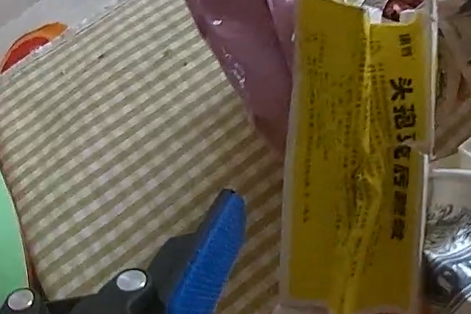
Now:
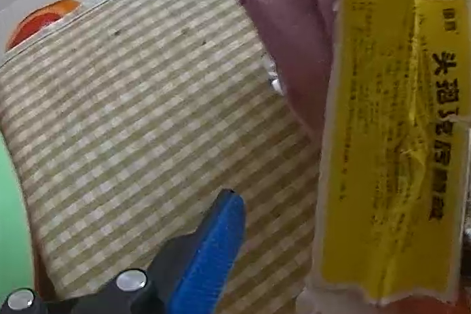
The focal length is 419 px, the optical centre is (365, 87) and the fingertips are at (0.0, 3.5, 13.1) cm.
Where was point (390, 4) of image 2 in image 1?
[341, 36]
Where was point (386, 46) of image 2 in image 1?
[338, 77]
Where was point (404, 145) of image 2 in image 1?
[360, 171]
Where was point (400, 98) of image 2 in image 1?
[353, 127]
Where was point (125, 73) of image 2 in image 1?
[110, 96]
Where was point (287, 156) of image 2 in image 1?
[264, 175]
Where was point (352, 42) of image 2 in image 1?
[308, 72]
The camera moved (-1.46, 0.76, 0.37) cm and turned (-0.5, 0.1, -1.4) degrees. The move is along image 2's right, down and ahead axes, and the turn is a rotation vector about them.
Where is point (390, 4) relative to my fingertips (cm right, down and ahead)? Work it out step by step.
Same point in image 1: (341, 36)
Lens distortion: small
Corrected for the turn = (341, 36) rotated by (0.5, -0.1, 1.4) degrees = (342, 32)
Shift in x = 342 - 390 = -48 px
Pixels from centre = 342 - 365 = -23 px
Depth = (focal length × move right - pixels from centre × move ahead) / shift = (419 × (-1.46) - (-23) × 0.37) / (-48) = (-611.74 - (-8.51)) / (-48) = -603.23 / (-48) = 12.6 cm
Right of the camera = (x - centre x) × depth / focal length = (390 - 365) × 12.6 / 419 = 0.8 cm
Down from the camera = (y - centre y) × depth / focal length = (4 - 87) × 12.6 / 419 = -2.5 cm
Offset = (right, down, depth) - fingertips = (0.8, -2.5, 12.6) - (0.0, 3.5, 13.1) = (0.8, -6.0, -0.5) cm
Is that point where the fingertips would close? no
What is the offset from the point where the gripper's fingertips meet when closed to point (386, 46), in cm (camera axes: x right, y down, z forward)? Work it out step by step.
Same point in image 1: (338, 77)
Lens distortion: small
Corrected for the turn = (338, 77) rotated by (0.5, -0.1, 1.4) degrees = (338, 73)
Shift in x = 338 - 386 = -48 px
Pixels from centre = 338 - 365 = -27 px
Depth = (focal length × move right - pixels from centre × move ahead) / shift = (419 × (-1.46) - (-27) × 0.37) / (-48) = (-611.74 - (-9.99)) / (-48) = -601.75 / (-48) = 12.5 cm
Right of the camera = (x - centre x) × depth / focal length = (386 - 365) × 12.5 / 419 = 0.6 cm
Down from the camera = (y - centre y) × depth / focal length = (46 - 87) × 12.5 / 419 = -1.2 cm
Offset = (right, down, depth) - fingertips = (0.6, -1.2, 12.5) - (0.0, 3.5, 13.1) = (0.6, -4.7, -0.6) cm
Is that point where the fingertips would close? no
